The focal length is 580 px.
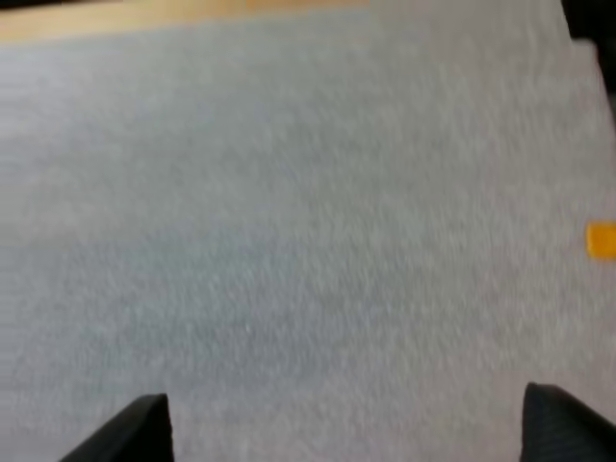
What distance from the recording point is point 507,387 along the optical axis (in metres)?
0.343

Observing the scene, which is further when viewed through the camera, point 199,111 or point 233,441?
point 199,111

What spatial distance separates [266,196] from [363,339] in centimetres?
12.6

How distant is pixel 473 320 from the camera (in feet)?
1.186

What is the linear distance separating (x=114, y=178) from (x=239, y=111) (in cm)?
10.8

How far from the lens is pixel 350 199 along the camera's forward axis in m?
0.408

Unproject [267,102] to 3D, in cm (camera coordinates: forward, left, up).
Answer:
(45.3, 3.7, 10.6)

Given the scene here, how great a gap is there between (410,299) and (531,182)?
0.376 feet

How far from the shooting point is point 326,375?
364 millimetres

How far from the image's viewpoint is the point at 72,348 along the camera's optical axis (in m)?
0.398

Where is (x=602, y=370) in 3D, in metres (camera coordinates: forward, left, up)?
(0.339, -0.165, -0.075)

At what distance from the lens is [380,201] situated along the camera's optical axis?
1.326 feet

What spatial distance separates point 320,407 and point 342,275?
3.35 inches

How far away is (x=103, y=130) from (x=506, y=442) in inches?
14.51

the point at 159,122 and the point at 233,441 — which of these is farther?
the point at 159,122

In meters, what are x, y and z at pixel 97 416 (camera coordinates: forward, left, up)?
(0.378, 0.139, -0.113)

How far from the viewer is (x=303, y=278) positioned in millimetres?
391

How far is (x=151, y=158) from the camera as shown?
1.479ft

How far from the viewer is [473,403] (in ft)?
1.124

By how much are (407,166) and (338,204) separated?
56 mm

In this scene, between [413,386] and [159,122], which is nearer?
[413,386]
